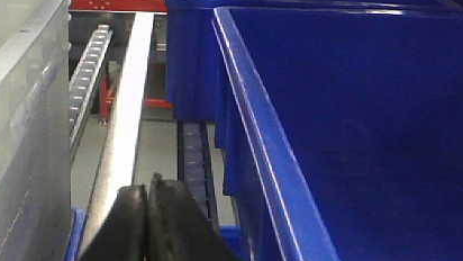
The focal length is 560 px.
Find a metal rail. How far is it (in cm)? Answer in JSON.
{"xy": [117, 164], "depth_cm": 55.8}
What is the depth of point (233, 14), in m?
0.606
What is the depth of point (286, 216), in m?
0.244
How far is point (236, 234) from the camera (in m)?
0.478
